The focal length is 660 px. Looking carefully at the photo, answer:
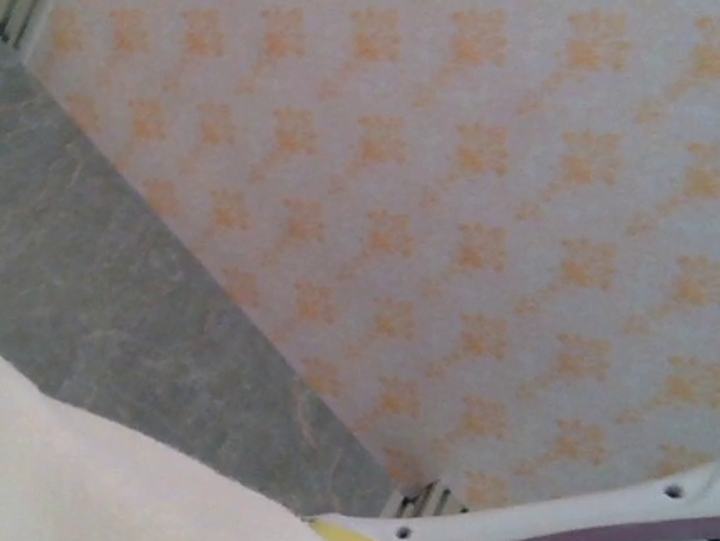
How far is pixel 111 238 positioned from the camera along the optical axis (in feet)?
2.072

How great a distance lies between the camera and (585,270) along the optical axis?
2.032 feet

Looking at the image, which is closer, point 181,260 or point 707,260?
point 707,260

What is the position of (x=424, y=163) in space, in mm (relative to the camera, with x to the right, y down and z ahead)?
(59, -100, 640)

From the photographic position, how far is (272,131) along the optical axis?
68.7 centimetres

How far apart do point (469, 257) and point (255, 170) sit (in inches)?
9.59

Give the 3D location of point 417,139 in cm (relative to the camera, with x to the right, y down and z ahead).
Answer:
(5.2, -12.1, 63.6)

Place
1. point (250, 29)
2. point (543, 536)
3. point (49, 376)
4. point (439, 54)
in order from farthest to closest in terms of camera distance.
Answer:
point (250, 29)
point (439, 54)
point (49, 376)
point (543, 536)

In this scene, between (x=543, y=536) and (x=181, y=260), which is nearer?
(x=543, y=536)

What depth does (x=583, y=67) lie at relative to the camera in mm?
570

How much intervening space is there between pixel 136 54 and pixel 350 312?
36.8 centimetres

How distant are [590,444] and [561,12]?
39.9 cm

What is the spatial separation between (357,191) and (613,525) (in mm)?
485

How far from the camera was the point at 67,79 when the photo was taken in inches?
29.92

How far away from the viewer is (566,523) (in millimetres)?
231

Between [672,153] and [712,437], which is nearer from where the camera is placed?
[672,153]

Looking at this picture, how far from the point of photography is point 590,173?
23.33 inches

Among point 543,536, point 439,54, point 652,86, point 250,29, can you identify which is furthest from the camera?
point 250,29

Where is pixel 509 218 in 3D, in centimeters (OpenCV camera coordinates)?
(13.6, -4.7, 62.8)

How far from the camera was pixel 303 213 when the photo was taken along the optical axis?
0.703 m

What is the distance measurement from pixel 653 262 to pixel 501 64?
0.214 m

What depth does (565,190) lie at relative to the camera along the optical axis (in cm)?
60.4

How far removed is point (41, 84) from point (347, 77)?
34.4 cm
